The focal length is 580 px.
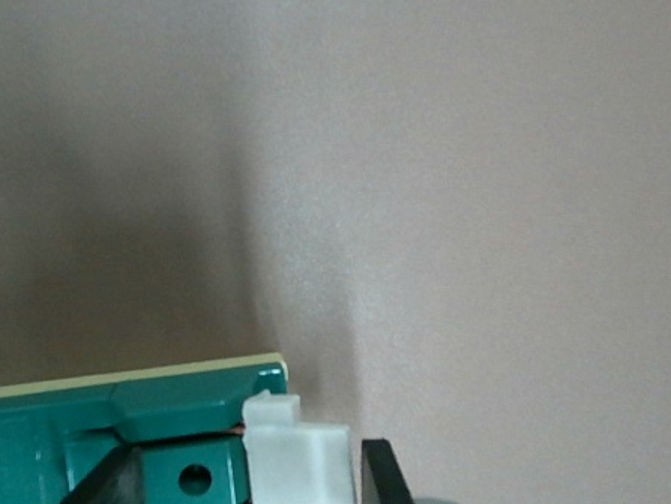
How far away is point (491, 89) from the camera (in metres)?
0.215

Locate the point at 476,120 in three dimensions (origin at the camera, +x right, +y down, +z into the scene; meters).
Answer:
(0.050, -0.047, 0.214)

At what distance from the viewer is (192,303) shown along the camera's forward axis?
0.194 meters

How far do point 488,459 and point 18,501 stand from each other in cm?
15.9

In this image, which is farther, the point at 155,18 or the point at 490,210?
the point at 490,210

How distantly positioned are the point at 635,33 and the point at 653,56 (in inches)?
0.43

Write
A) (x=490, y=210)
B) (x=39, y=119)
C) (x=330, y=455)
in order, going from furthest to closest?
(x=490, y=210)
(x=39, y=119)
(x=330, y=455)

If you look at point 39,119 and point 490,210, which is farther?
point 490,210

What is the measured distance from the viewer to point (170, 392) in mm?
162

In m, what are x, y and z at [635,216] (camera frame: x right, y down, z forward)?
(0.112, -0.013, 0.228)

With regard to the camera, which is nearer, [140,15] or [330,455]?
[330,455]

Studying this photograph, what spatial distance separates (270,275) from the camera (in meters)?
0.200

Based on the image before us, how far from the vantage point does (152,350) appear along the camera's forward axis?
0.629ft

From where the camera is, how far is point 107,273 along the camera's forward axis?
0.618 ft

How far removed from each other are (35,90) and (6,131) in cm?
1.6

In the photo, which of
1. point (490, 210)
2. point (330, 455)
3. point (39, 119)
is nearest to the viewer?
point (330, 455)

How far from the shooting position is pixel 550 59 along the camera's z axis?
219 mm

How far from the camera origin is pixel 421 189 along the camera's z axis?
0.210 meters

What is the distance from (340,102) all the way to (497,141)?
59 mm

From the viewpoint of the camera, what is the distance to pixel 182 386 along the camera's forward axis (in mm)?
168

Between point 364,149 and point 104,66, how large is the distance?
0.301 ft

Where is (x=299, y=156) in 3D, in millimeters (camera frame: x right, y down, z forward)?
(-13, -33, 201)

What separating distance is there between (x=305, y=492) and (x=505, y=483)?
102mm
